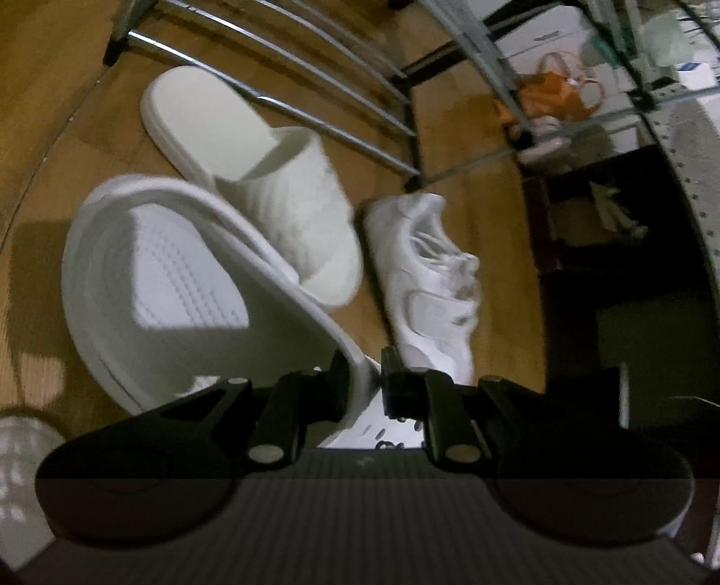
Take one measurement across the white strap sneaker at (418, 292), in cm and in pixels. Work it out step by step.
Actual size ≈ 10.5 cm
Endpoints: (383, 303), (477, 276)
Apparent size = sqrt((477 - 383)^2 + (303 - 276)^2) = 98 px
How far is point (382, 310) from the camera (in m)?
0.37
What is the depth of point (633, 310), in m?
0.85
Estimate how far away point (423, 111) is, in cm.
58.5
